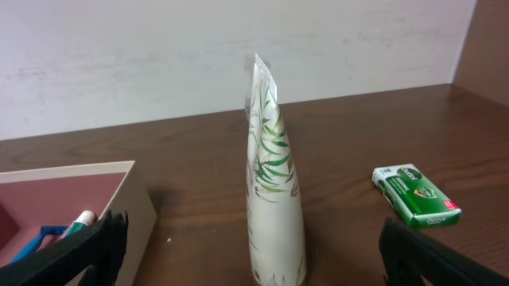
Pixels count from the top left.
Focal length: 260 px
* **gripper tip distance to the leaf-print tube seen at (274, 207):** 3.3 inches
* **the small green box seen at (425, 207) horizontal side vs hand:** Right
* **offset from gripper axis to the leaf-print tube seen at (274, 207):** 0.6 inches right, then 1.7 inches down
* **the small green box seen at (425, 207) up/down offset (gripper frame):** 4.2 inches down
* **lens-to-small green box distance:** 10.8 inches
